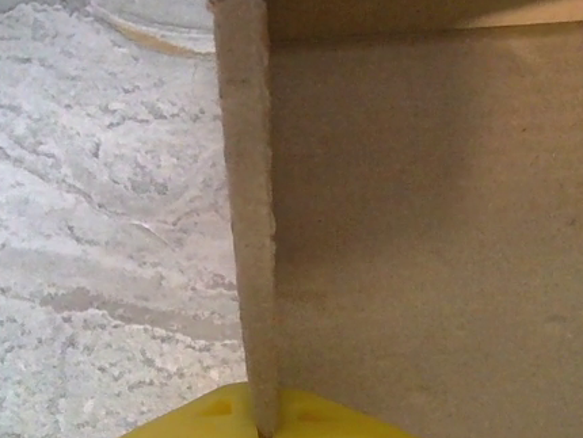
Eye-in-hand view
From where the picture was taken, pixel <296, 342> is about 119 millimeters away.
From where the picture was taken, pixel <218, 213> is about 113 millimeters away.
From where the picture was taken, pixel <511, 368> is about 126 millimeters away.
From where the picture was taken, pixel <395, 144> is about 116 millimeters away.
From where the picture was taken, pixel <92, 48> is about 105 millimeters away.
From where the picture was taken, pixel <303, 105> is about 113 millimeters away.
